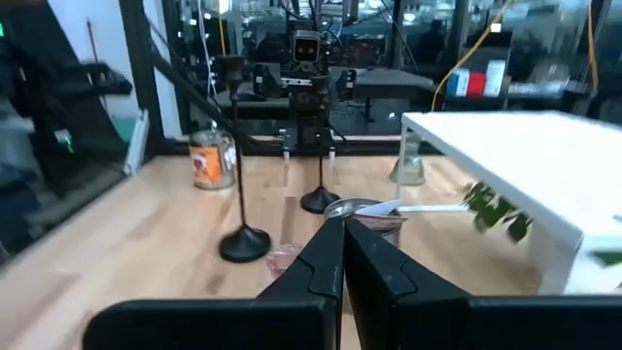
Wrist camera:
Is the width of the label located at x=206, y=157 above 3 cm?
yes
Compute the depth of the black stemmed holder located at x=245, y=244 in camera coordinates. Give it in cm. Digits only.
39.3
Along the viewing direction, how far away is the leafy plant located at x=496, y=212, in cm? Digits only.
35.5
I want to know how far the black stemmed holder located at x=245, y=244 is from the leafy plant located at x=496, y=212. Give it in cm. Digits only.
29.8
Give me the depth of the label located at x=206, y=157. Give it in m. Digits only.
0.558
